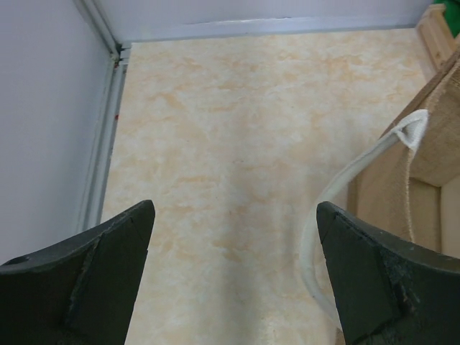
[request] If you push the bag located at <405, 190> toward the centre of the photo, on which side of it are you, right or left?
(1) right
(2) left
[reply] 1
[request] In a 1x2 grid whose cells are indexed by increasing x, which cell contains the pale strap located at <410, 131>, column 0 or column 1?
(1) column 1
(2) column 0
[reply] 1
[request] Would shoving the pale strap located at <410, 131> rightward bring it closer to the middle of the picture?
(1) yes
(2) no
[reply] 2
